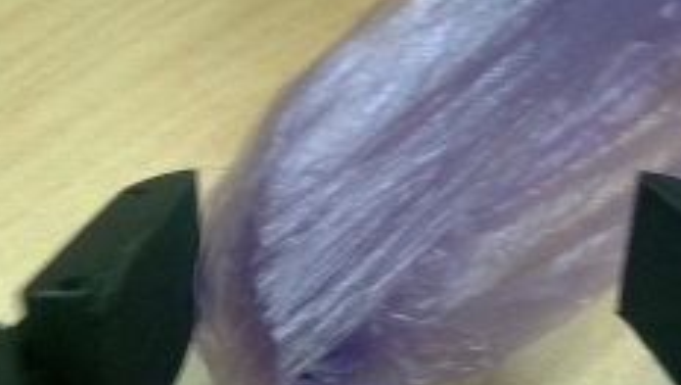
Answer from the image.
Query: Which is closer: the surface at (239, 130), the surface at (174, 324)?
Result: The surface at (174, 324), it seems.
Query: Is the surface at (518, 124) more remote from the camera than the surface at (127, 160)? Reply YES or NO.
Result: NO
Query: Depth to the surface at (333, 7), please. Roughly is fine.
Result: 17 cm, roughly.
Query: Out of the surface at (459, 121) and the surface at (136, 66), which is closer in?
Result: Closer: the surface at (459, 121)
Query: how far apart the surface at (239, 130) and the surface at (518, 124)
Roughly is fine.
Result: I get 7 cm.
